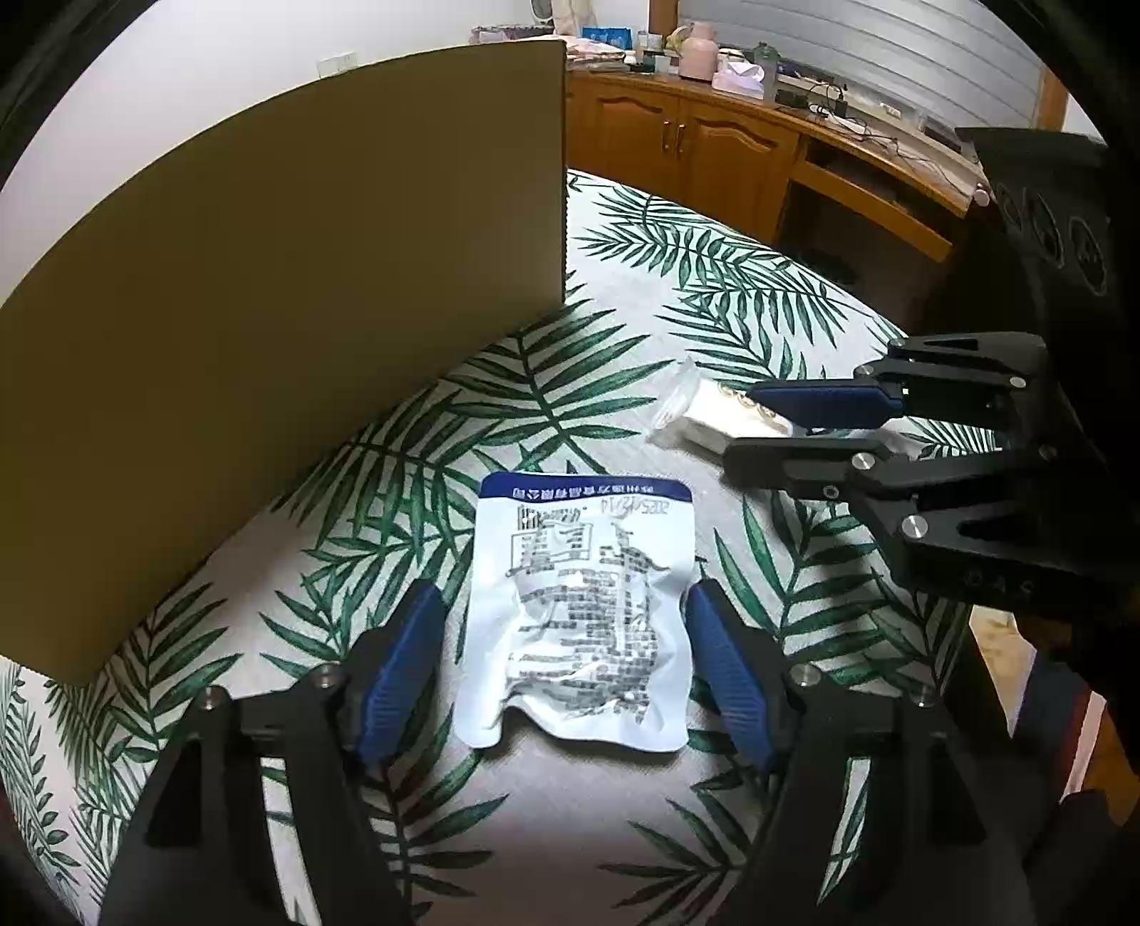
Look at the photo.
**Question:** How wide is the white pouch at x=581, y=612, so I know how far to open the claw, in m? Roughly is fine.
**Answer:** 0.06 meters

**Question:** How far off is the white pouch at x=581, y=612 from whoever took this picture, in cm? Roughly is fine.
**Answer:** 11 centimeters

